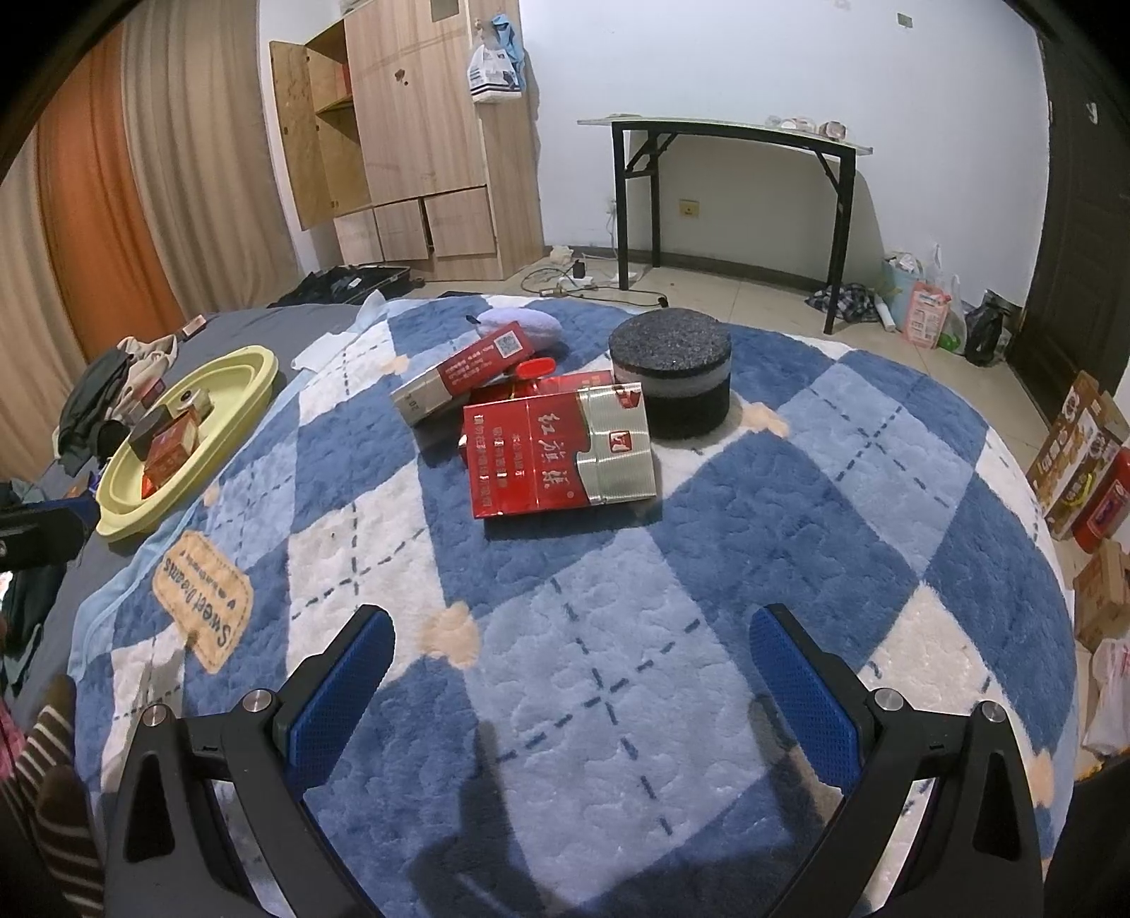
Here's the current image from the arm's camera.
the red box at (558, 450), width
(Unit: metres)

0.052 m wide.

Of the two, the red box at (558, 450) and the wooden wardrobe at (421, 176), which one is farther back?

The wooden wardrobe is further away.

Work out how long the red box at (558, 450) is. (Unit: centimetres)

8.4 cm or so.

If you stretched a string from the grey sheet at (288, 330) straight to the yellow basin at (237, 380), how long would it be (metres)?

Estimated: 0.186 m.

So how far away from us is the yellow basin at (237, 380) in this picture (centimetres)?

Around 45.2 cm.

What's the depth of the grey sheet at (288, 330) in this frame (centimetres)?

Approximately 59.6 cm.

